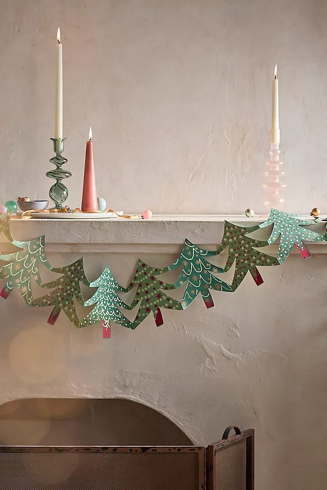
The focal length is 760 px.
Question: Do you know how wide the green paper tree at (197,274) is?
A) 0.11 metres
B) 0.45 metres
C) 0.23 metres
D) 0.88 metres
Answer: A

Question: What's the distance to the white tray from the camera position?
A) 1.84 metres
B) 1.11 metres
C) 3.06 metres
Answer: A

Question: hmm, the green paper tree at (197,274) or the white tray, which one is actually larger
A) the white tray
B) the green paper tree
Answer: A

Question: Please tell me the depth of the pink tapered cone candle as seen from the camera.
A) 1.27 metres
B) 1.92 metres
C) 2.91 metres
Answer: B

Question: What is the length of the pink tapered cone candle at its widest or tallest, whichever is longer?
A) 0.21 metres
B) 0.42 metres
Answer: A

